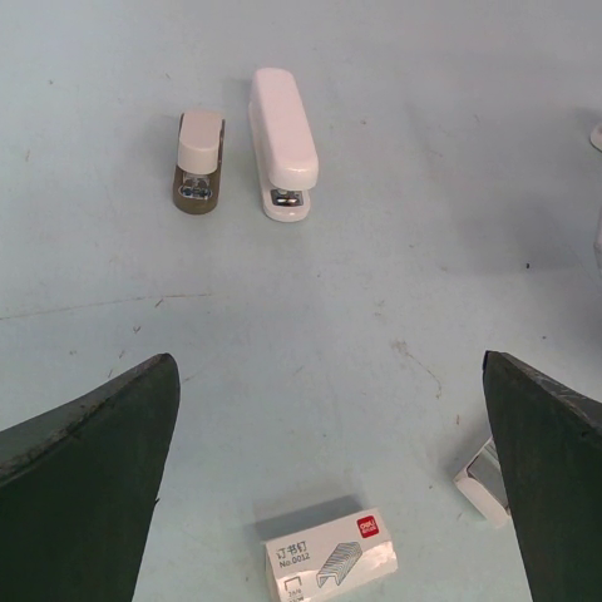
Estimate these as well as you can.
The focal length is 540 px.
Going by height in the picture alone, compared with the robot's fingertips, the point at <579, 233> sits higher.
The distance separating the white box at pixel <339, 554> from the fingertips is 12.1 centimeters.
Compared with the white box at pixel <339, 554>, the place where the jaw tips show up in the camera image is higher.
